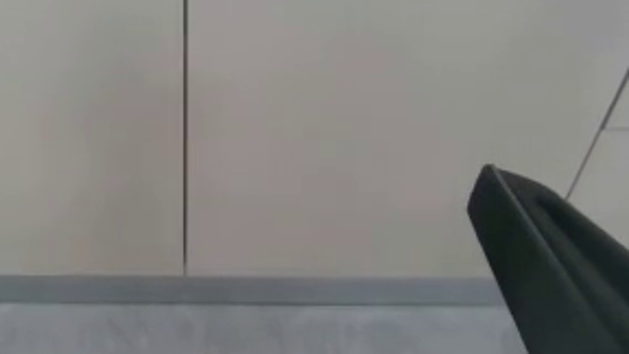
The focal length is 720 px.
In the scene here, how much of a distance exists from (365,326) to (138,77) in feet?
1.65

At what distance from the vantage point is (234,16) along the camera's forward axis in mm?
650

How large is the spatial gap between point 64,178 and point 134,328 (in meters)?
0.29

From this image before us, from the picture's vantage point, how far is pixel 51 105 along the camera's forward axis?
676mm

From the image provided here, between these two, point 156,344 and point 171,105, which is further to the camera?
point 156,344

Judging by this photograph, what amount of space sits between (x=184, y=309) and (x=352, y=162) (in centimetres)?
35.3

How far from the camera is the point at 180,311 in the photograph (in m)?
0.98

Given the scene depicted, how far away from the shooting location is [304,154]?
77.0cm

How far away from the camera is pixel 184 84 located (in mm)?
688

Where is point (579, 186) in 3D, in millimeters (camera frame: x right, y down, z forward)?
(283, 13, 860)

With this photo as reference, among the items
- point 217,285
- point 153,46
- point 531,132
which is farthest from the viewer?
point 217,285

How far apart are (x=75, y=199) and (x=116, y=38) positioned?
0.21 meters

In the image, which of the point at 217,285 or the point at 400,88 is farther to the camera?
the point at 217,285

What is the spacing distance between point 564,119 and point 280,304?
1.423 ft

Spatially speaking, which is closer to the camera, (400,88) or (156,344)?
(400,88)

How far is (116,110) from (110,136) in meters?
0.04

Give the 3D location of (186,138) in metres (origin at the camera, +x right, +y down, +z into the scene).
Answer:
(-0.133, -0.040, 0.732)

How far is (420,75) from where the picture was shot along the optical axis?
72.5cm

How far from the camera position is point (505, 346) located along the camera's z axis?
1.00 meters

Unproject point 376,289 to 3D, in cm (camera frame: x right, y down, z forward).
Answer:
(8.0, 15.5, 101.1)

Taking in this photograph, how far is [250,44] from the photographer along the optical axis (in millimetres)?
672

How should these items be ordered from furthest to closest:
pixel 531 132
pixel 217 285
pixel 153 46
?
1. pixel 217 285
2. pixel 531 132
3. pixel 153 46

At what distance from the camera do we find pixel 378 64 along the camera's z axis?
710mm
